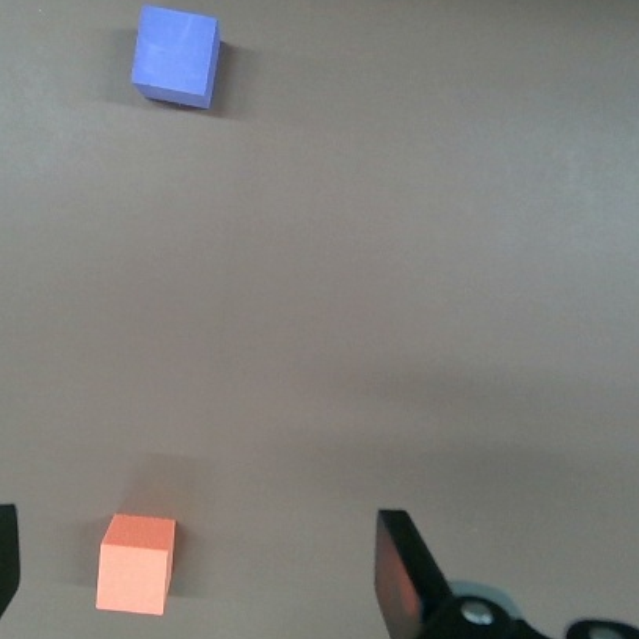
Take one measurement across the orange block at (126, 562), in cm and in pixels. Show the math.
Actual size ≈ 6.3 cm
Edges: (99, 560), (169, 567)
Size in pixels = √((169 − 99)² + (567 − 560)²) = 70 px
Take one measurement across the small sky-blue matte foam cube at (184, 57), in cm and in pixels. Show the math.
Actual size ≈ 6.2 cm
Edges: (136, 50), (215, 63)
Size in pixels = √((215 − 136)² + (63 − 50)²) = 80 px
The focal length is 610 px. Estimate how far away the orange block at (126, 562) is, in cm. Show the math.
Distance from the camera = focal length × actual size / size in pixels = 610 × 6.3 / 70 = 54.9 cm
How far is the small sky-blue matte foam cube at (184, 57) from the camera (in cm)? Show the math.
Distance from the camera = focal length × actual size / size in pixels = 610 × 6.2 / 80 = 47.3 cm
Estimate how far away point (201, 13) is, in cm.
53.0
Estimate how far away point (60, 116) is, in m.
0.542
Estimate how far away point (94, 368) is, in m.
0.573
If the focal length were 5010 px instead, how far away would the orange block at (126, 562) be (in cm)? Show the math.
Distance from the camera = focal length × actual size / size in pixels = 5010 × 6.3 / 70 = 450.9 cm
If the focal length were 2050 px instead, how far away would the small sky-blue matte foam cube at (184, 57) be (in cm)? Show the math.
Distance from the camera = focal length × actual size / size in pixels = 2050 × 6.2 / 80 = 158.9 cm
